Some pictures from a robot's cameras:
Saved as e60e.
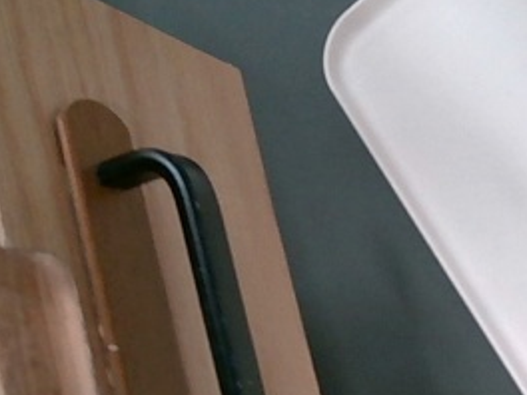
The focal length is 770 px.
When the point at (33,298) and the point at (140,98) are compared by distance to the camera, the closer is the point at (33,298).
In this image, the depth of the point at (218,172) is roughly 11.9 inches.
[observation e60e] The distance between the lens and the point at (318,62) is 19.9 inches.
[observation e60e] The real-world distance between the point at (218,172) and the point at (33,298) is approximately 4.1 inches.
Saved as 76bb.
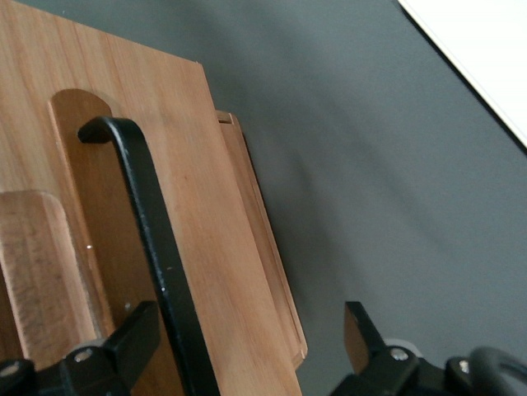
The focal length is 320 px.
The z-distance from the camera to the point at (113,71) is 7.5 inches.
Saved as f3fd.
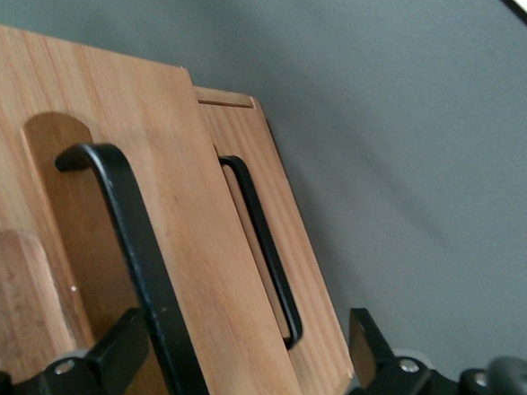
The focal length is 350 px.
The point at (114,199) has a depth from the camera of 5.3 inches.
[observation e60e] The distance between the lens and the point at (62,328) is 8.6 inches.
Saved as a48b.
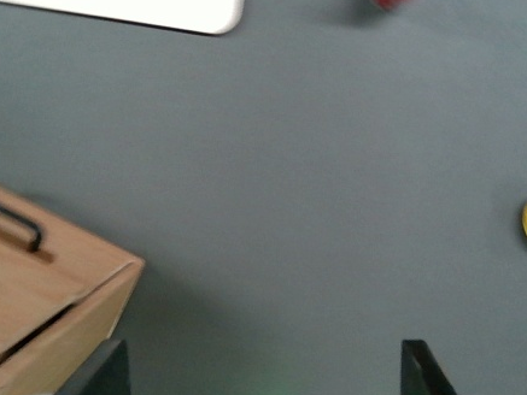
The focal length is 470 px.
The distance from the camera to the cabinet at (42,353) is 16.1 inches.
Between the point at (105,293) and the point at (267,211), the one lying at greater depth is the point at (267,211).
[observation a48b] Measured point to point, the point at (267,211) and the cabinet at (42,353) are 13.1 inches apart.
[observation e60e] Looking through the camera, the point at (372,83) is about 19.1 inches away.
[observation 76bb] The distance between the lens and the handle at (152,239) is 5.2 inches.
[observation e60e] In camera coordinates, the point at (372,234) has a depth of 18.7 inches.
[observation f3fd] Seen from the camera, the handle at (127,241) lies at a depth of 5.2 inches.
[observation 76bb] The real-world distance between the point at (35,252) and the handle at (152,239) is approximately 2.1 inches.
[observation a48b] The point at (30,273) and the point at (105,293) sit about 3.6 inches from each other.
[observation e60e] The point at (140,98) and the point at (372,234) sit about 9.1 inches from each other.
